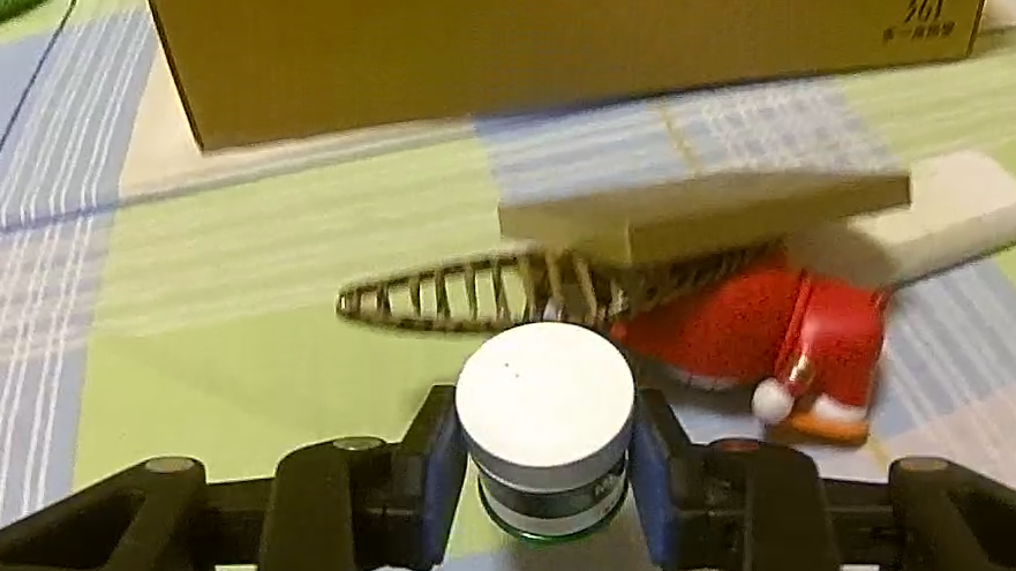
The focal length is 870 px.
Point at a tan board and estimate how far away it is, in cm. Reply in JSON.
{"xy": [723, 210], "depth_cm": 19.3}
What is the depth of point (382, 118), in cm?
32.9
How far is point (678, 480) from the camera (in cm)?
10.5
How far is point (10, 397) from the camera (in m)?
0.23
